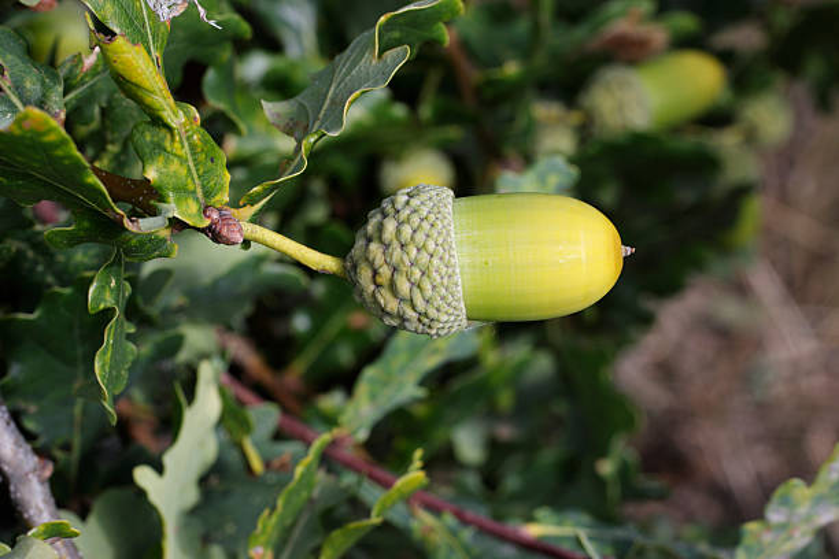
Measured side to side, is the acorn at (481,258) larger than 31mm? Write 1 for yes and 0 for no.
0
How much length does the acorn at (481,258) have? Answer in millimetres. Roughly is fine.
33mm
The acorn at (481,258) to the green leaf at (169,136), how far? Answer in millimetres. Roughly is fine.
38mm
